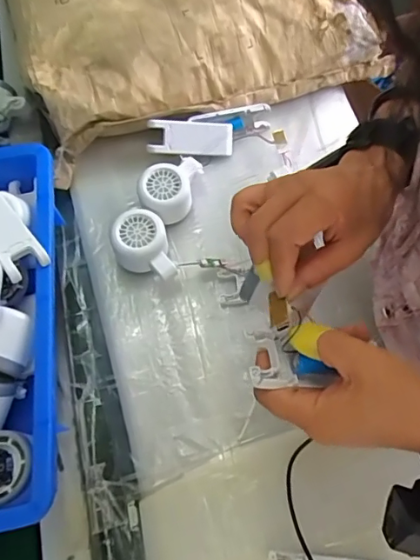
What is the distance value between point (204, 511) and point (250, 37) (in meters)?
0.508

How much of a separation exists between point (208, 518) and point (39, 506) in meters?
0.142

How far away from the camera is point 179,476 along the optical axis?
1.568ft

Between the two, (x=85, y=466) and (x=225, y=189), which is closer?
(x=85, y=466)

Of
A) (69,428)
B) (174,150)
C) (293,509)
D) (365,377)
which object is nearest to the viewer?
(365,377)

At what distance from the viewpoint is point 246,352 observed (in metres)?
0.524

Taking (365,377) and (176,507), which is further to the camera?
(176,507)

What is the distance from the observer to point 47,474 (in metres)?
0.430

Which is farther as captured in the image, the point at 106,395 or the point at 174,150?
the point at 174,150

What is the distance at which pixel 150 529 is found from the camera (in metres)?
0.462

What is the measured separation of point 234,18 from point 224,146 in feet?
0.491

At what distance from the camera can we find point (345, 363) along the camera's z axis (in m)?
0.294

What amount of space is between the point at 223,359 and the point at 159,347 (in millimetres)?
68

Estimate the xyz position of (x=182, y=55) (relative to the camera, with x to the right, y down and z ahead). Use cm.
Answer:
(-3.2, -26.1, 55.0)

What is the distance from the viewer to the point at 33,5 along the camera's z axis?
0.591m

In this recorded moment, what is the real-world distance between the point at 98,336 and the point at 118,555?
198 millimetres

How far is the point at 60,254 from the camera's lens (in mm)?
575

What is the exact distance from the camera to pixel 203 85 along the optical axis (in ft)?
1.884

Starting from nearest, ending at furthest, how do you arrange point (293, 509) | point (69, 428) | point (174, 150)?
point (293, 509) → point (69, 428) → point (174, 150)

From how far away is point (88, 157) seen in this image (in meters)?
0.595

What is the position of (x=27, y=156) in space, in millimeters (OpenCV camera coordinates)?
(-200, -138, 547)

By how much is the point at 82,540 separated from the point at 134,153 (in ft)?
1.346

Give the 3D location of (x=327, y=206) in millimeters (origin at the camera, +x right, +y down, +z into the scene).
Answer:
(75, -47, 304)
